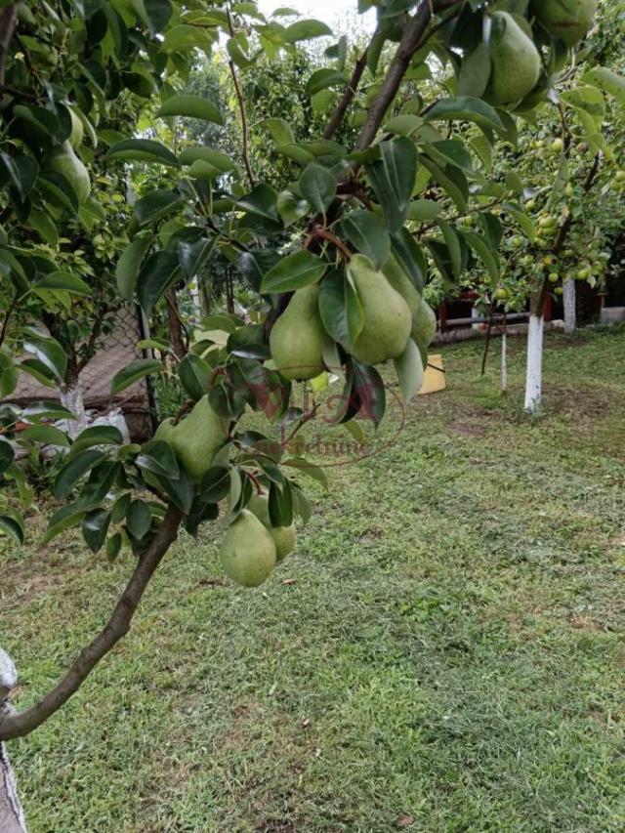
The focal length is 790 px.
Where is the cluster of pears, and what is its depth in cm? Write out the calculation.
Position in the image: (377, 326)
Edge pixels: (271, 350), (420, 299)
Apparent span = √((420 - 271)² + (350 - 299)²) = 157 px
Real span ≈ 15.6 cm
Distance from the camera = focal length · real span / apparent span = 790 · 15.6 / 157 = 78.5 cm
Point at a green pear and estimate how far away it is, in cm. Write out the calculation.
Position in the image: (378, 314)
Edge pixels: (364, 255), (387, 358)
Apparent span = √((387 - 364)² + (358 - 255)²) = 106 px
Real span ≈ 10.2 cm
Distance from the camera = focal length · real span / apparent span = 790 · 10.2 / 106 = 76.0 cm
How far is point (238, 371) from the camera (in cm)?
88.2
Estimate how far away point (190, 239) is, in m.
0.871
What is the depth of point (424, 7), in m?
0.765
